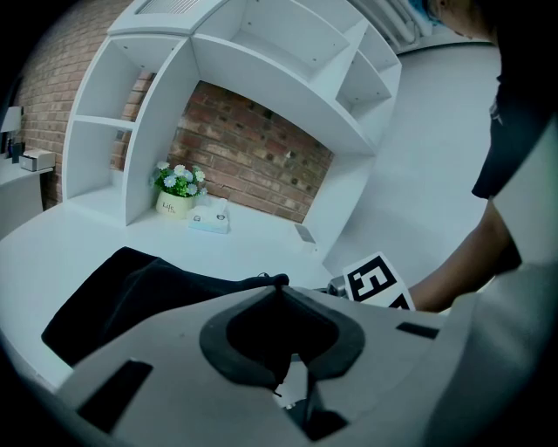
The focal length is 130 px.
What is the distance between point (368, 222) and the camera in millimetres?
718

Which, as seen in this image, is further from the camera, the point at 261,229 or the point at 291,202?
the point at 291,202

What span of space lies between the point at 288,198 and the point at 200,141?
20.03 inches

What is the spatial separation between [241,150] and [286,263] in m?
0.51

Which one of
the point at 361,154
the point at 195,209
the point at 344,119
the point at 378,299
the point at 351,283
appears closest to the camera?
the point at 378,299

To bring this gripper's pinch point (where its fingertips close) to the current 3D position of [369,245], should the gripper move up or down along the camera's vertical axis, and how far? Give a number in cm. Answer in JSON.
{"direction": "down", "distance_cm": 8.3}

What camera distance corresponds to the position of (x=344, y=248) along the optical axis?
82.0 centimetres

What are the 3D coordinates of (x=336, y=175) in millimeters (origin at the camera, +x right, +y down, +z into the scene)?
(285, -228, 590)

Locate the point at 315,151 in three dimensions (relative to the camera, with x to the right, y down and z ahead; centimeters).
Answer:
(19.9, -38.6, 64.8)

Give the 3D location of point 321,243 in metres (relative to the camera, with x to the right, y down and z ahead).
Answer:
(0.198, 0.094, 0.585)

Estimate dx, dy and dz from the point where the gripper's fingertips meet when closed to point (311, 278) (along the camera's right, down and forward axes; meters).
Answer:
(0.112, 0.146, 0.336)

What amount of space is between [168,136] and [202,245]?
388 mm

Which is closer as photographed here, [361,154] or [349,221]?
[361,154]

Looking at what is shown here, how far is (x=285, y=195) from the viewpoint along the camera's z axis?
0.70 m

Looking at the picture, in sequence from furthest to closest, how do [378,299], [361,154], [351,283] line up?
[361,154] → [351,283] → [378,299]

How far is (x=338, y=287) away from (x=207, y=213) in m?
0.42

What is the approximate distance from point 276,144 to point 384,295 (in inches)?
25.93

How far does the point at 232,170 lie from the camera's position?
0.56m

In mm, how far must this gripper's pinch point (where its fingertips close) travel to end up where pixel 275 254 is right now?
378

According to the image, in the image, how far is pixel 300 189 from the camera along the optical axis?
0.71 meters

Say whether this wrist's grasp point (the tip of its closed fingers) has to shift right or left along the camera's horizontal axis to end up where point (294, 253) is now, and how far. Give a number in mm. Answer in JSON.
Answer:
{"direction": "right", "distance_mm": 59}

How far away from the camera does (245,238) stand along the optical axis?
1.575 feet

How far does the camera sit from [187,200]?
1.304 feet

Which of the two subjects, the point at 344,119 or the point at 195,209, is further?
the point at 195,209

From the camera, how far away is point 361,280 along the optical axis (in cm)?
13.6

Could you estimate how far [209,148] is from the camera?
0.48m

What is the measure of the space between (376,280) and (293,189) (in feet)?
2.08
